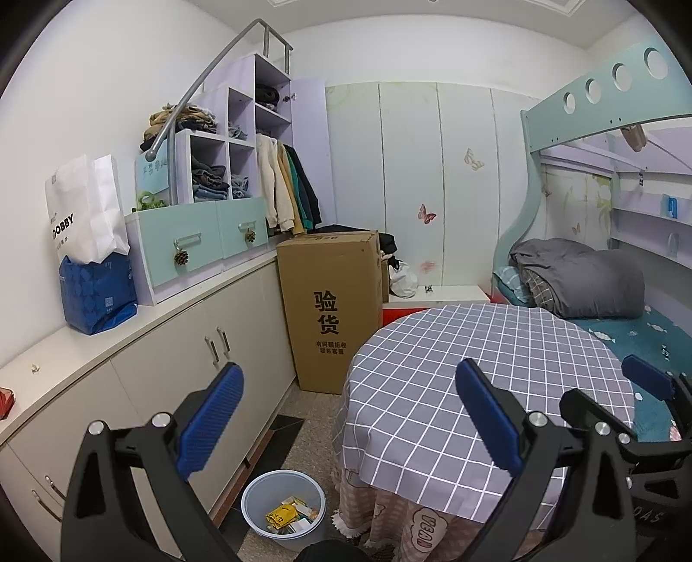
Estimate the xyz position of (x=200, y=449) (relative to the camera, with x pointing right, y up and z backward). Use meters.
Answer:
(-0.048, -0.052, -0.065)

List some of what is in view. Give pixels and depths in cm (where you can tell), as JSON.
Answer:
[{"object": "blue bag", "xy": [97, 294]}, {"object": "pale blue trash bin", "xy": [283, 512], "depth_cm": 60.5}, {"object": "bunk bed", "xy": [605, 103]}, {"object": "tall cardboard box", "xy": [331, 307], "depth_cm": 121.7}, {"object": "white paper bag", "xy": [84, 208]}]

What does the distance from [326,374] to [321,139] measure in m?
1.453

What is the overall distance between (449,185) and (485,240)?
17.56 inches

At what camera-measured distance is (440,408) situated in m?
0.337

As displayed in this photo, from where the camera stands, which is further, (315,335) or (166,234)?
(315,335)

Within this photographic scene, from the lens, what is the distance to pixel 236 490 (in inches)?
30.18

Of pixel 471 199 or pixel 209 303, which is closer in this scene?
pixel 209 303

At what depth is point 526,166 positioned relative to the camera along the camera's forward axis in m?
1.382

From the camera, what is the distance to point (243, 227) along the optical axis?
1085mm

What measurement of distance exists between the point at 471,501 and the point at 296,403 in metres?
1.254

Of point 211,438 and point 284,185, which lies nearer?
point 211,438

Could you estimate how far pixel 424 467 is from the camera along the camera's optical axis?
0.245 metres

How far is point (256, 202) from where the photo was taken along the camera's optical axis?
1.172 meters

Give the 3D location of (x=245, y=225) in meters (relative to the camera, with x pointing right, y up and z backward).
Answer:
(-0.456, 0.284, -1.107)

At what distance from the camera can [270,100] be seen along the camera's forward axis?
1344 millimetres

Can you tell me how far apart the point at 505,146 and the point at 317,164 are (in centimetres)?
129.4

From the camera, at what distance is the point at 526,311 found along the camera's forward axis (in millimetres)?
592
